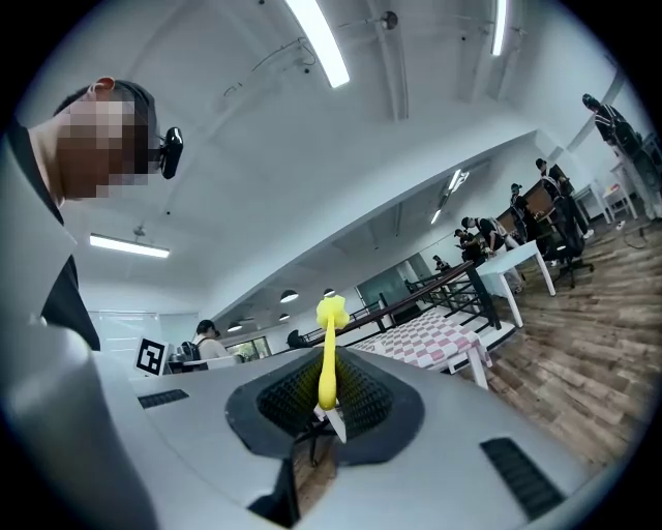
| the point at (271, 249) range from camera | 202.2 cm |
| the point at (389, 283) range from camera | 615.7 cm |
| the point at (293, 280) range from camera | 532.8 cm |
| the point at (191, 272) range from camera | 249.3 cm |
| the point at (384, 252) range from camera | 587.1 cm |
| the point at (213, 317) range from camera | 233.4 cm |
